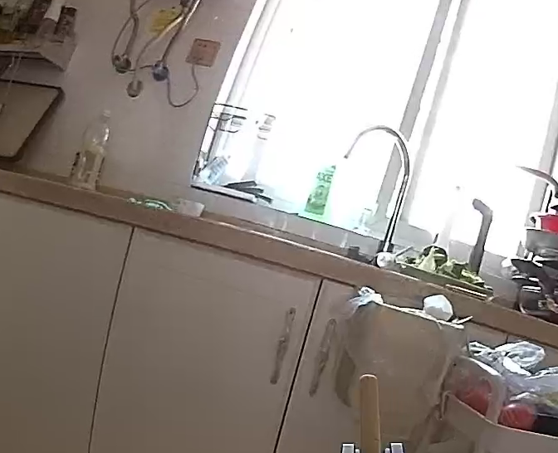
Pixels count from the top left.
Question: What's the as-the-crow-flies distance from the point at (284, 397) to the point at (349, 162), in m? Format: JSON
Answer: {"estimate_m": 0.85}

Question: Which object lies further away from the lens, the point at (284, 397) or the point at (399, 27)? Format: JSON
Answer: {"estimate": "point at (399, 27)"}

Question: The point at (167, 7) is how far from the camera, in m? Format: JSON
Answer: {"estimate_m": 1.55}

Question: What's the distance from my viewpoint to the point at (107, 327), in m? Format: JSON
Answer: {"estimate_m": 0.95}

